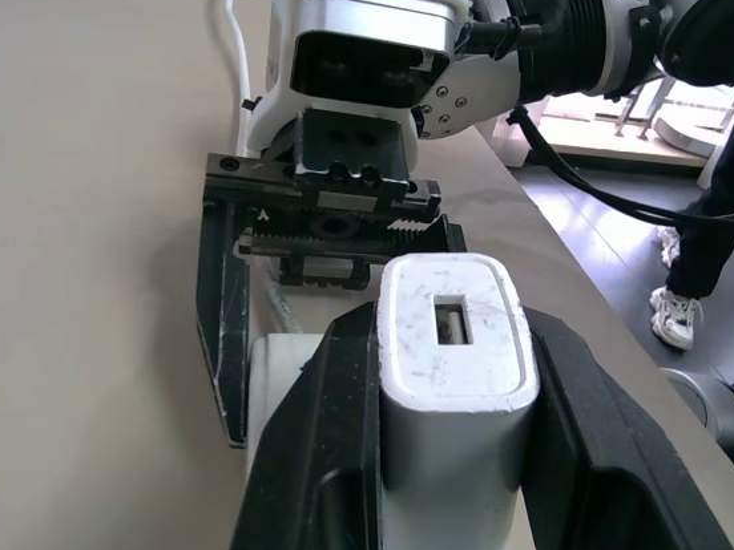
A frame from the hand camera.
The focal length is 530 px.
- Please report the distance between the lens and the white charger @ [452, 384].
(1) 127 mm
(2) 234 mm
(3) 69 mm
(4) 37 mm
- (3) 69 mm
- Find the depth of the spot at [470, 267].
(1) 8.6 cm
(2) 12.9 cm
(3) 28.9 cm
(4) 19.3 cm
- (1) 8.6 cm
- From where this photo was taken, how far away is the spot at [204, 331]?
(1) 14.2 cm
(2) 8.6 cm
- (1) 14.2 cm
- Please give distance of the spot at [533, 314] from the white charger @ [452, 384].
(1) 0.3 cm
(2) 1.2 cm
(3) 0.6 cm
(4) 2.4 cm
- (4) 2.4 cm
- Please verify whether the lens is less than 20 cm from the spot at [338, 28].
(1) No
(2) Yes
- (2) Yes
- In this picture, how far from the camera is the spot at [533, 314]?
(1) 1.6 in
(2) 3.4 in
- (2) 3.4 in
